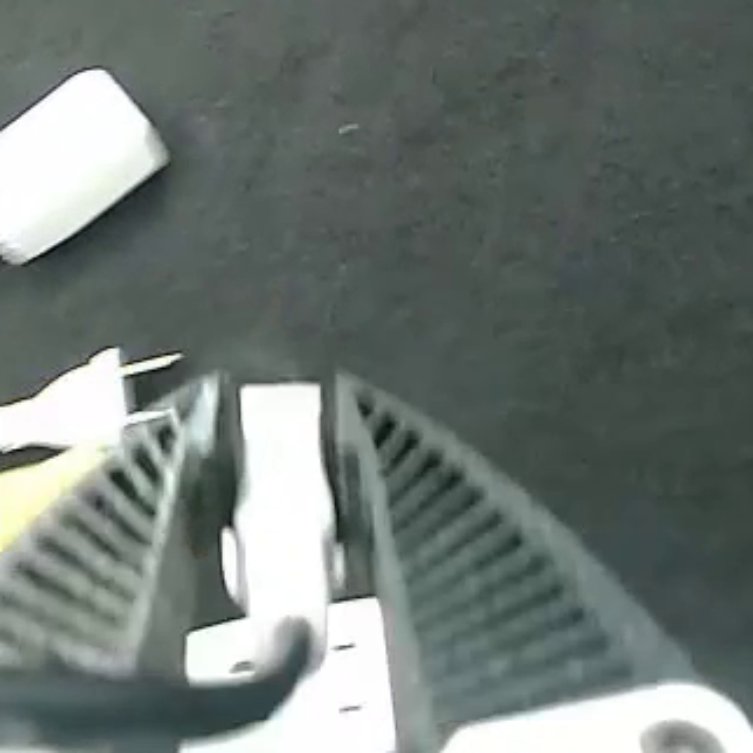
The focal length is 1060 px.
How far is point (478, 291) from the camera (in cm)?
27.0
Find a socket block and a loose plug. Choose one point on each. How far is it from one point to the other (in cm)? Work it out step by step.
Socket block: at (57, 167), depth ≈ 28.9 cm
Loose plug: at (66, 403), depth ≈ 26.8 cm
Difference across the image ≈ 6.2 cm
Depth difference = 28.9 - 26.8 = 2.1 cm
Distance = sqrt(difference across the image^2 + depth difference^2) = sqrt(6.2^2 + 2.1^2) = 6.5 cm
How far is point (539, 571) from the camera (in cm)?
9.6
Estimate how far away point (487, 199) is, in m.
0.280
